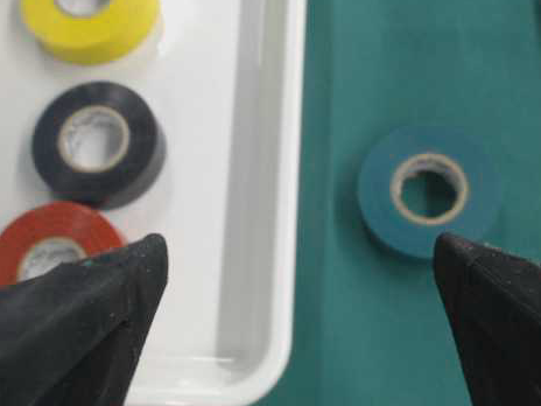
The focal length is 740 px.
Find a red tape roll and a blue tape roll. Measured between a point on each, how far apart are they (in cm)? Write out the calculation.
Red tape roll: pixel (61, 231), depth ≈ 37.3 cm
Blue tape roll: pixel (408, 152), depth ≈ 37.9 cm
Gap across the image ≈ 18.0 cm
Depth gap = 37.9 − 37.3 = 0.6 cm
Straight-line distance = √(gap across the image² + depth gap²) = √(18.0² + 0.6²) = 18.0 cm
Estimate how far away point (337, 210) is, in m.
0.39
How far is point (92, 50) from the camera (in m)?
0.41
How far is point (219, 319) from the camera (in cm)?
37.6
